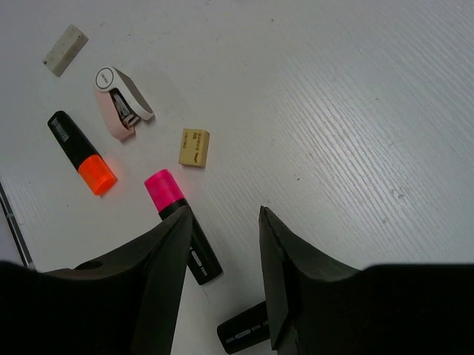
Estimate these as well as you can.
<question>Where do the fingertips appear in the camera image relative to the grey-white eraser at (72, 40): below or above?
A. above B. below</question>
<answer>B. below</answer>
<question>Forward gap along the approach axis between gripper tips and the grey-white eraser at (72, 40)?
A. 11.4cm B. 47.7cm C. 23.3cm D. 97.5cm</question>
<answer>C. 23.3cm</answer>
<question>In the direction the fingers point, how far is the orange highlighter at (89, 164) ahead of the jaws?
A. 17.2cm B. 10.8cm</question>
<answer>B. 10.8cm</answer>
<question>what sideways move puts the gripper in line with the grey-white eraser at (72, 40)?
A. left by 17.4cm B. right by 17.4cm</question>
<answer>A. left by 17.4cm</answer>
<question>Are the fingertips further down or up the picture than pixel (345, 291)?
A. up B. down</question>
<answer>A. up</answer>
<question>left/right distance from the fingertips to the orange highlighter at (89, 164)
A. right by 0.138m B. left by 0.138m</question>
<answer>B. left by 0.138m</answer>
